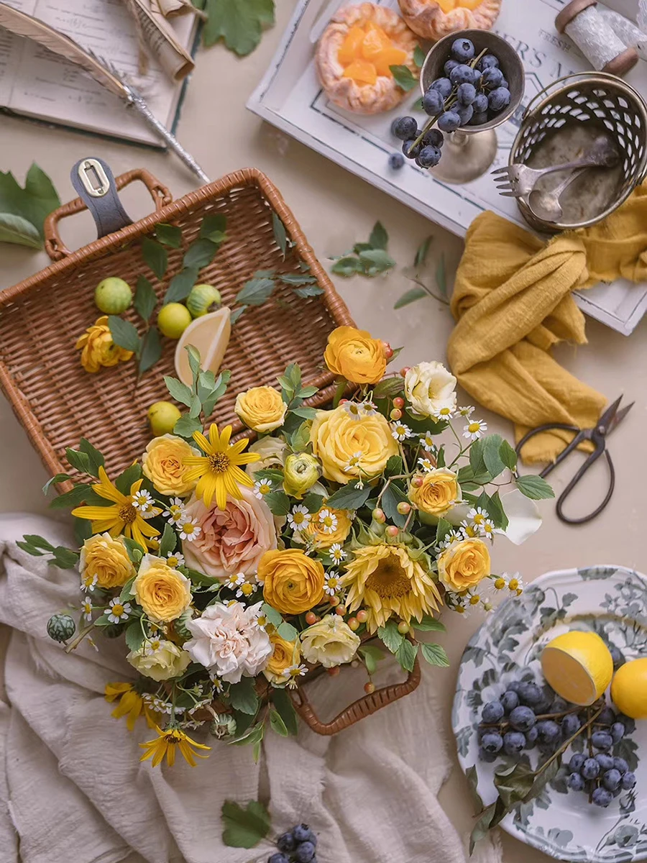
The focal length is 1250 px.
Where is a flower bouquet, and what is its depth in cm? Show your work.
Position in the image: (287, 543)
Opposite edges: (67, 646), (499, 439)
Apparent size = sqrt((499 - 67)^2 + (646 - 439)^2) = 479 px
Real size: about 37.9 cm
Distance from the camera = focal length * real size / apparent size = 1250 * 37.9 / 479 = 98.9 cm
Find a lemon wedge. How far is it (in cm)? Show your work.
Position in the image: (203, 342)
Opposite edges: (180, 379), (228, 308)
Apparent size = sqrt((228 - 180)^2 + (379 - 308)^2) = 86 px
Real size: about 7.8 cm
Distance from the camera = focal length * real size / apparent size = 1250 * 7.8 / 86 = 113.4 cm
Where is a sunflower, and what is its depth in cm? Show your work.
Position in the image: (388, 585)
Opposite edges: (344, 567), (437, 605)
Apparent size = sqrt((437 - 344)^2 + (605 - 567)^2) = 100 px
Real size: about 7.9 cm
Distance from the camera = focal length * real size / apparent size = 1250 * 7.9 / 100 = 98.8 cm
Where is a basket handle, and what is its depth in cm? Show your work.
Position in the image: (357, 705)
Opposite edges: (303, 720), (419, 682)
Apparent size = sqrt((419 - 303)^2 + (720 - 682)^2) = 122 px
Real size: about 10.8 cm
Distance from the camera = focal length * real size / apparent size = 1250 * 10.8 / 122 = 110.7 cm
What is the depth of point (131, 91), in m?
1.221
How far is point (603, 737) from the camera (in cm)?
116.3
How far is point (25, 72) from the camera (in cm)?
124.5
